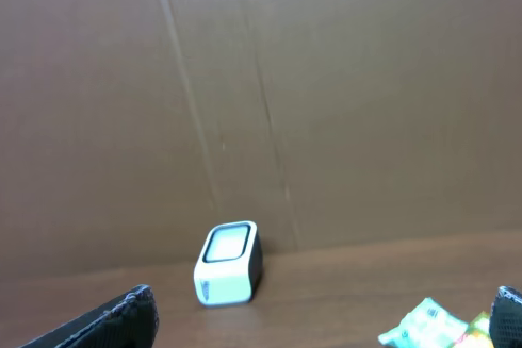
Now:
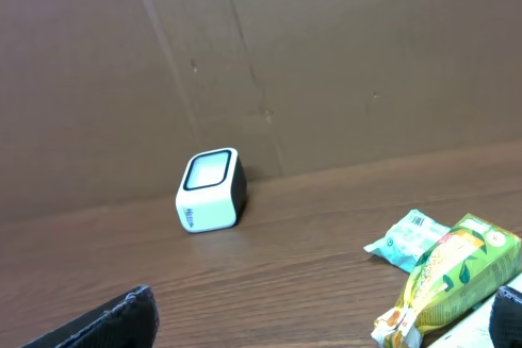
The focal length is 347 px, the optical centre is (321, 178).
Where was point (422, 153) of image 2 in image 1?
[435, 236]
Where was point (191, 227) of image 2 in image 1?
[206, 300]
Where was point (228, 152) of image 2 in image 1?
[248, 226]
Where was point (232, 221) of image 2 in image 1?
[247, 297]
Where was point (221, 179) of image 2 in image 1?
[239, 253]
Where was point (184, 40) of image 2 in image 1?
[217, 121]
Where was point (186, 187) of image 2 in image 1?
[205, 260]
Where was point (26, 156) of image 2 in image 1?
[55, 216]
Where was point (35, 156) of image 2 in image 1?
[63, 217]
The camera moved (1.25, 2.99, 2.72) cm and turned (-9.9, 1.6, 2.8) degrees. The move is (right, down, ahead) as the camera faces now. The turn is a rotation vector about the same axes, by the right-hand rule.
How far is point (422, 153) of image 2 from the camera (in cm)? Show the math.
Match in image 1: (435, 236)
Lens distortion: small
Without the rotation = (435, 236) rotated by (9.9, -1.6, -2.8) degrees = (424, 170)
Disparity in y = 170 - 153 = 17 px
Pixels from centre = 170 - 178 = -8 px
Depth = (focal length * move down - pixels from centre * move ahead) / disparity = (347 * 2.99 - (-8) * 2.72) / 17 = (1037.53 - (-21.76)) / 17 = 1059.29 / 17 = 62.3 cm
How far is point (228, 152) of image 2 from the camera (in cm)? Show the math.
Match in image 1: (248, 226)
Lens distortion: small
Without the rotation = (248, 226) rotated by (9.9, -1.6, -2.8) degrees = (240, 170)
Disparity in y = 170 - 152 = 18 px
Pixels from centre = 170 - 178 = -8 px
Depth = (focal length * move down - pixels from centre * move ahead) / disparity = (347 * 2.99 - (-8) * 2.72) / 18 = (1037.53 - (-21.76)) / 18 = 1059.29 / 18 = 58.8 cm
